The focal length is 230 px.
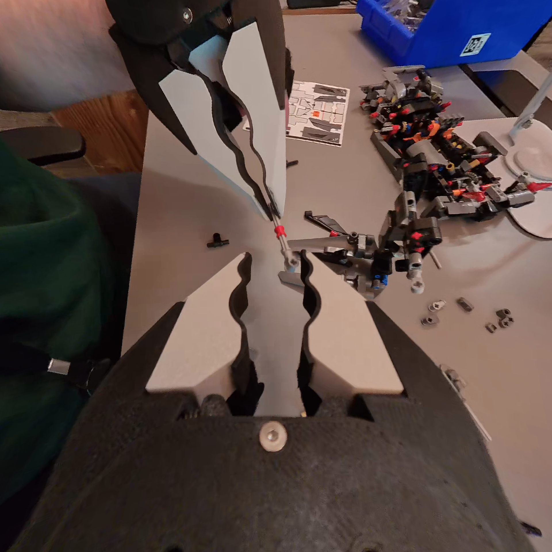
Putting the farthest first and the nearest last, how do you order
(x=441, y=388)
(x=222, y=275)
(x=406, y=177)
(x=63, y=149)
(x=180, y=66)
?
(x=63, y=149)
(x=406, y=177)
(x=180, y=66)
(x=222, y=275)
(x=441, y=388)

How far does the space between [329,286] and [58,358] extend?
200mm

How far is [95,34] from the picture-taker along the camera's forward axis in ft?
0.602

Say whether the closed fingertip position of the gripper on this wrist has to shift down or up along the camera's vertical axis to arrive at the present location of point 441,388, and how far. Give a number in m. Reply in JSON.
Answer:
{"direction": "down", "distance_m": 0.045}

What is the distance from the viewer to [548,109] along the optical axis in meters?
0.404

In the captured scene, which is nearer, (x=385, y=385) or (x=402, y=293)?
(x=385, y=385)

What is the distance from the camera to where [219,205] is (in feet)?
0.939

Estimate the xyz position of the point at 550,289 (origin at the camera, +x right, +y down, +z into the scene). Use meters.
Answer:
(0.298, 0.015, 0.252)

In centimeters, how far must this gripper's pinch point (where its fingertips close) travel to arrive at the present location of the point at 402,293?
16.4

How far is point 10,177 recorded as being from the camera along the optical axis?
16.7cm

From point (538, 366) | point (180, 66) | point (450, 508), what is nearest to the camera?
point (450, 508)

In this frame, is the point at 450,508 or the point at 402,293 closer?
the point at 450,508

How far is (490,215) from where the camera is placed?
10.37 inches

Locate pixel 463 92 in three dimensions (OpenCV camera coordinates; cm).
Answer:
(33.8, -33.2, 41.8)

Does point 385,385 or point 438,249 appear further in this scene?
point 438,249

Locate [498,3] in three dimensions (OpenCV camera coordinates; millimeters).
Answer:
(361, -442, 375)

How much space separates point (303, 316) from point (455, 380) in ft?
0.468

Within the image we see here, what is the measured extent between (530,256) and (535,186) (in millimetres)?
80

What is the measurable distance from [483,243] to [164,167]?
16.21 inches

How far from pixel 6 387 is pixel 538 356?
0.422 metres

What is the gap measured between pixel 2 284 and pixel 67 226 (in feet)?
0.196

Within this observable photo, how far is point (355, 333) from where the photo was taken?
7.9 centimetres

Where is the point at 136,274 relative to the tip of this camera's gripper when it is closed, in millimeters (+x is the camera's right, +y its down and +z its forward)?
(-146, 14, 90)

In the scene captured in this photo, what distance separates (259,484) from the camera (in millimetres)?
43

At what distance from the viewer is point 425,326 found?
229 millimetres

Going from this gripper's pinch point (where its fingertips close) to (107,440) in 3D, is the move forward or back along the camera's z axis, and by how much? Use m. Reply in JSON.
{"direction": "back", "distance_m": 0.101}

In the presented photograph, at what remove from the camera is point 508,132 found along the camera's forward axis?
1.191 feet
